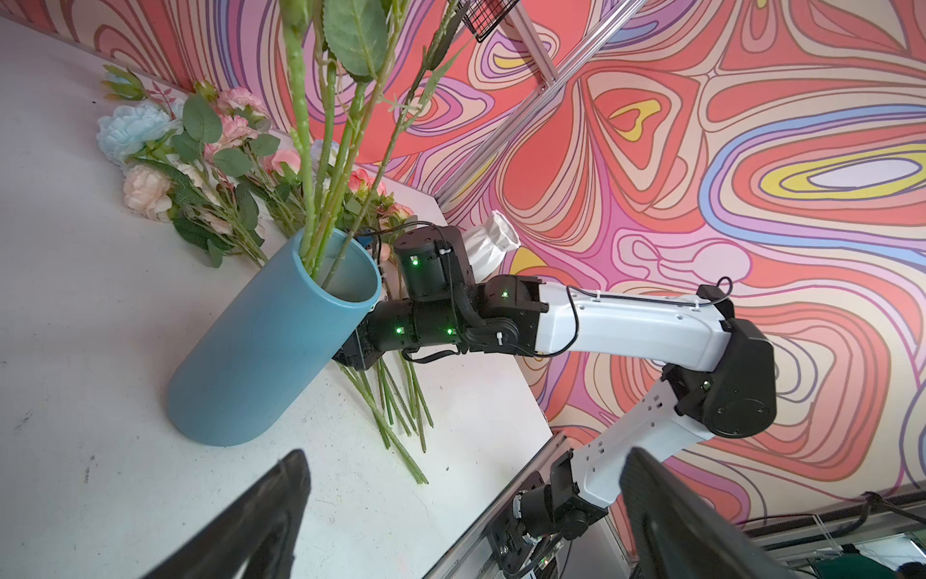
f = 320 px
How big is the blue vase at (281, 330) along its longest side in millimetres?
218
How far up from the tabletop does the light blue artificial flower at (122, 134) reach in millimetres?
76
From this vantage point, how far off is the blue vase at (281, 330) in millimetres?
221
